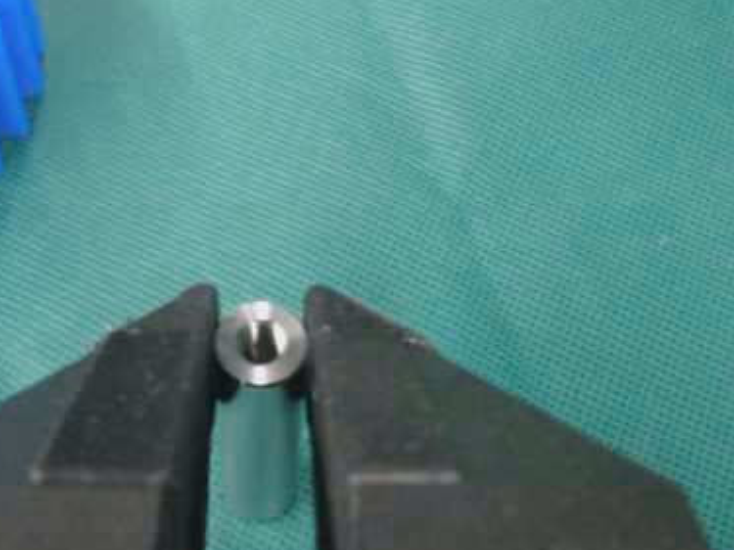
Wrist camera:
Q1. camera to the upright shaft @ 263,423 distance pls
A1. approx. 5.9 inches

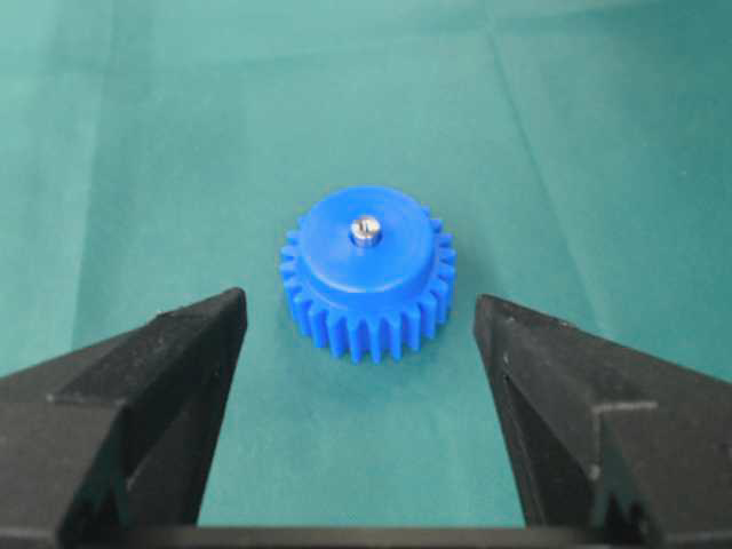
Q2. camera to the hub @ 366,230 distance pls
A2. approx. 12.5 inches

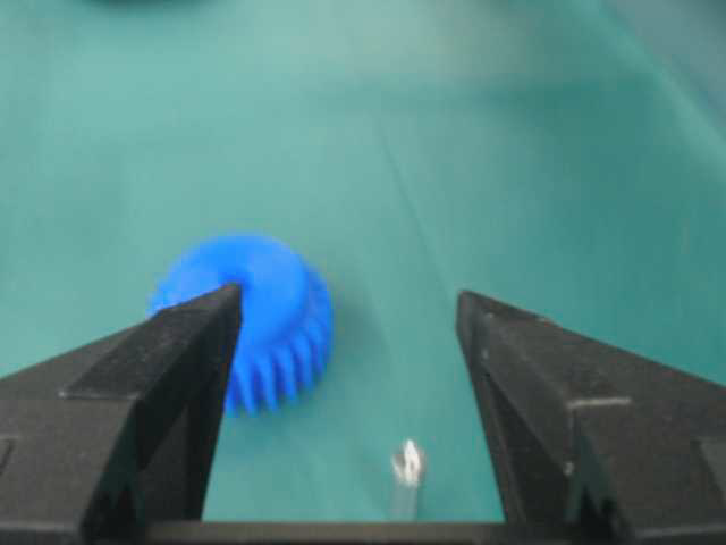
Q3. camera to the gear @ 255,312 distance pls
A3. approx. 11.8 inches

